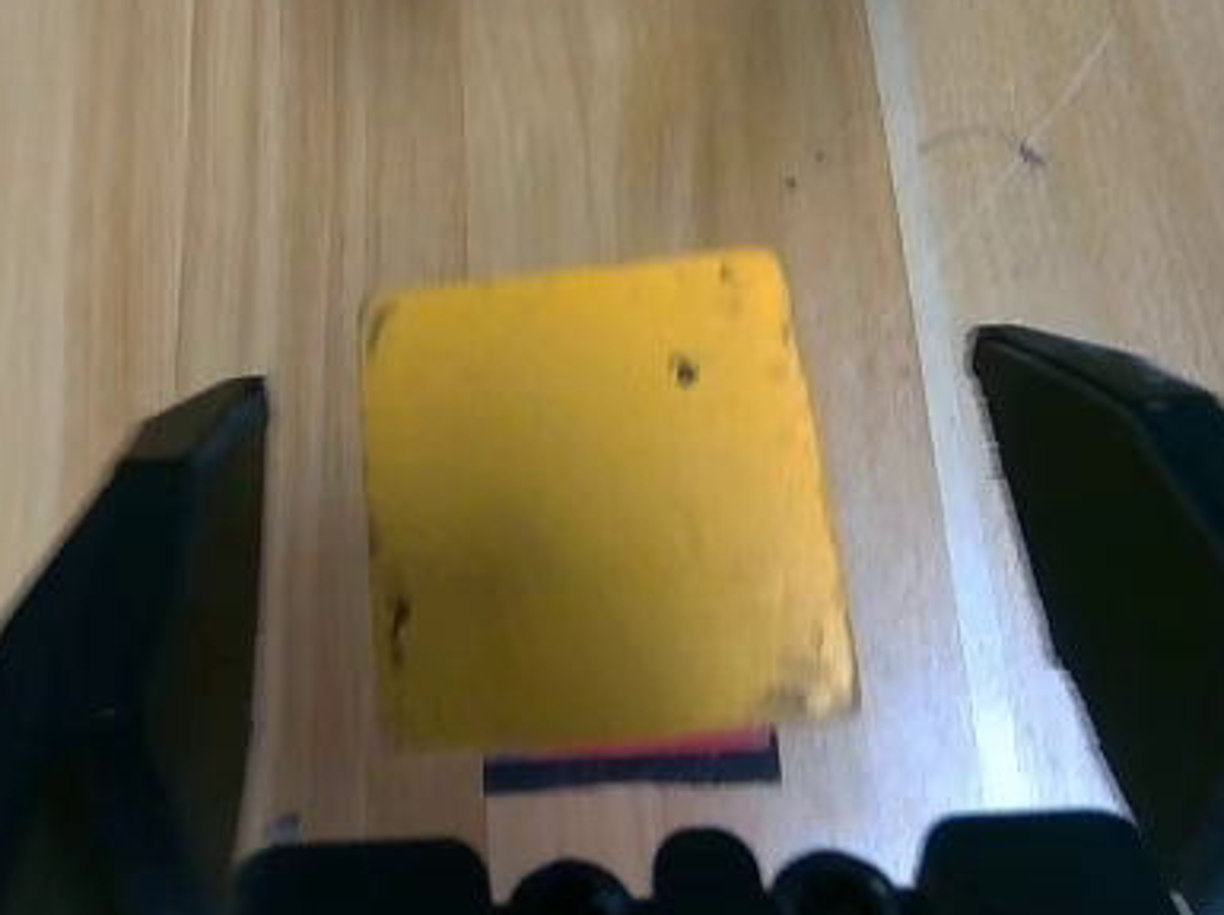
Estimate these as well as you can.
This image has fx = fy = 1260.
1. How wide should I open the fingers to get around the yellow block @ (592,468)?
Just about 4.6 centimeters.
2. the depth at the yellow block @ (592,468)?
The camera is 13.0 centimeters from the yellow block @ (592,468).
